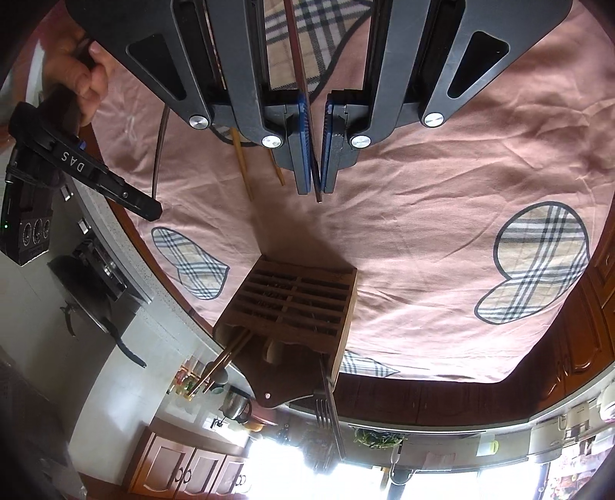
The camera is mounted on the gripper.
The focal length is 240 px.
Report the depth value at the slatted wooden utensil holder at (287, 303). 26.5 cm.
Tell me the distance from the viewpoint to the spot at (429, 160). 17.2 cm.
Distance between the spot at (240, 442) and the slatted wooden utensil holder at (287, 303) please 207.9 cm.
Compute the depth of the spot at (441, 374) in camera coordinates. 42.7 cm.
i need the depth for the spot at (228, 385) 126.1 cm.
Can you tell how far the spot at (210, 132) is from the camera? 21.7 cm.
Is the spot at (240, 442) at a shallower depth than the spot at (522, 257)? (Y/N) N.
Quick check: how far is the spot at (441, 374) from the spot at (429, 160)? 47.7 cm.
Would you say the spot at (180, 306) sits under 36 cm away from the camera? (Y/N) N.
